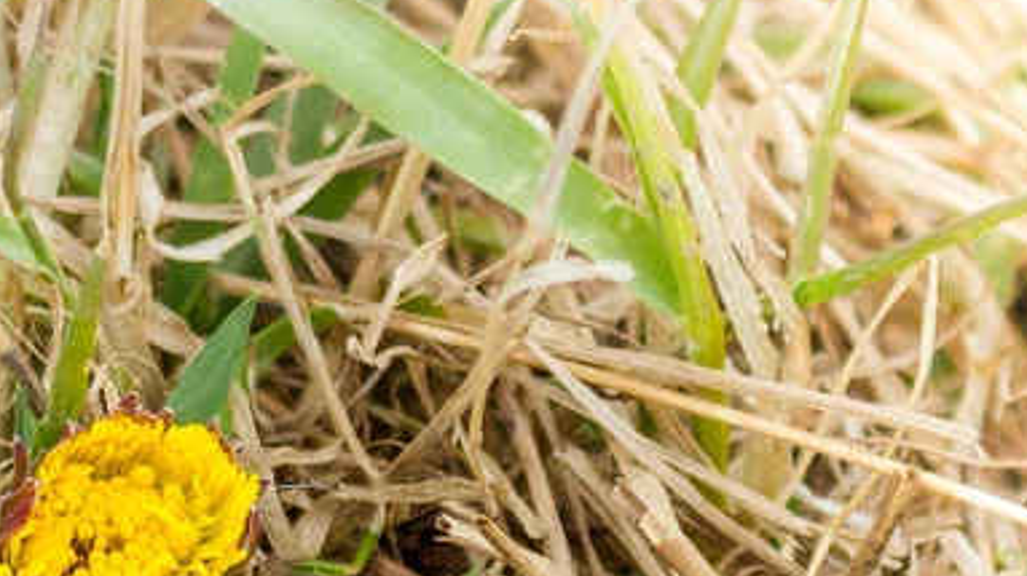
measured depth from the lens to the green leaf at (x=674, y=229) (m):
0.144
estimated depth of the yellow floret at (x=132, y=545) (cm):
12.9
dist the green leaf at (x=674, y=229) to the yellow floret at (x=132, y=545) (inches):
1.6
